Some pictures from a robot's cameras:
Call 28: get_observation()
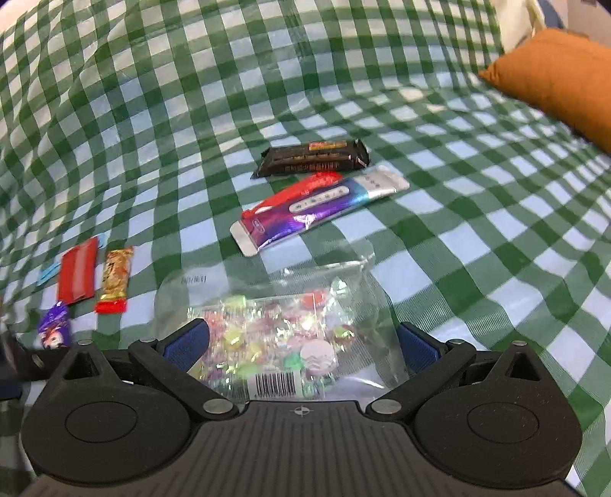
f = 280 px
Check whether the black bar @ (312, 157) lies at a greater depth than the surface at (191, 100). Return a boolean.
false

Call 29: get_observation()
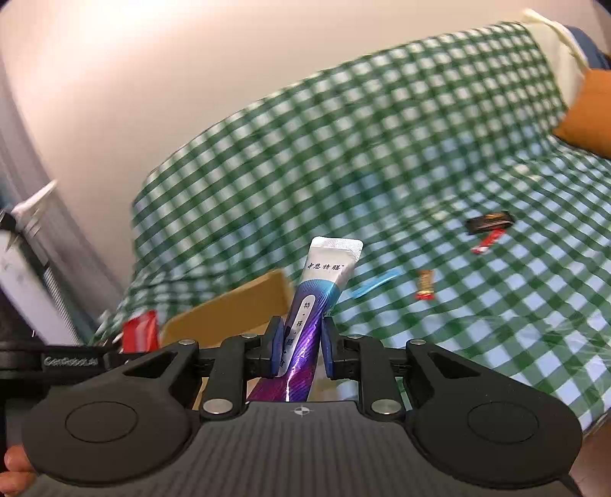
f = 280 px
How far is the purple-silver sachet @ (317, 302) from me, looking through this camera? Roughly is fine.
15 centimetres

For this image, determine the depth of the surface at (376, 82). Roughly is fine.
63 centimetres

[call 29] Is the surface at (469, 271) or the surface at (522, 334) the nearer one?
the surface at (522, 334)

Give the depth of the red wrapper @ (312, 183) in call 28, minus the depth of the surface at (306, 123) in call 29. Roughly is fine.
-40 centimetres

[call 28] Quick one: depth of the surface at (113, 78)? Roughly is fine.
31 centimetres

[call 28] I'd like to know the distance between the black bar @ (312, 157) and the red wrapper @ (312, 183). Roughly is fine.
4 centimetres

